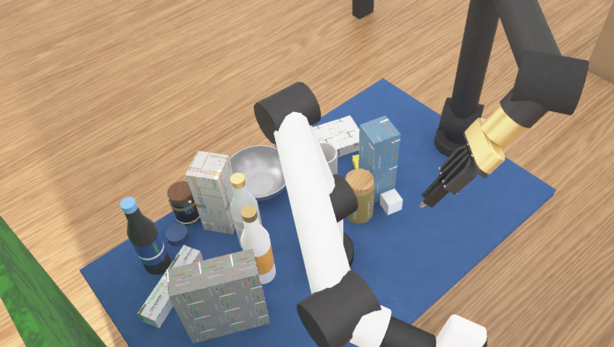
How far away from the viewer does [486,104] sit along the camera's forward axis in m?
2.45

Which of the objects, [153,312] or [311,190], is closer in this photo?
[311,190]

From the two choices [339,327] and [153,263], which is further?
[153,263]

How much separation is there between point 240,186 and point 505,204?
65.1 centimetres

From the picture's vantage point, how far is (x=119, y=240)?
2075 mm

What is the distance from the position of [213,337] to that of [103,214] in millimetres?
1213

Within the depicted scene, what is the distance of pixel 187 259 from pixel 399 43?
1.94 metres

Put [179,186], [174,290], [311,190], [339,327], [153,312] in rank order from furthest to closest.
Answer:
[179,186] → [153,312] → [174,290] → [311,190] → [339,327]

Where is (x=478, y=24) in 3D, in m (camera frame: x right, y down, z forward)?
(0.356, -0.310, 1.130)

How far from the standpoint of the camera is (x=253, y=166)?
1427mm

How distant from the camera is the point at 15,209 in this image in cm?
220.4

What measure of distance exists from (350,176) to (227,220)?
0.986 ft

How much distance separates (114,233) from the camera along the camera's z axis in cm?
209.6

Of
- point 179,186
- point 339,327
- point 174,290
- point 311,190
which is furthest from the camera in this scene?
point 179,186

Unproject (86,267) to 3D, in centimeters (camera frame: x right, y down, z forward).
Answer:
(-51.3, 22.0, 126.4)

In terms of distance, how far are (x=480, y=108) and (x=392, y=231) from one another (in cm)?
37.8

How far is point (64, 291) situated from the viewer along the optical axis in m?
1.94

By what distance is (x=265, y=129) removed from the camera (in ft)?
3.40

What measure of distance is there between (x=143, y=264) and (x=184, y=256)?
93 mm

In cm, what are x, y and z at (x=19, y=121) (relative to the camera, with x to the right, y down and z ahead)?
(-135.2, -24.3, 255.1)

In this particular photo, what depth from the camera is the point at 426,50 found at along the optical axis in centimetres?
273.4

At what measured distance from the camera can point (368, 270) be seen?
1.22 meters

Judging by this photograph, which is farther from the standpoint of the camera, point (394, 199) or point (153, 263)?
point (394, 199)
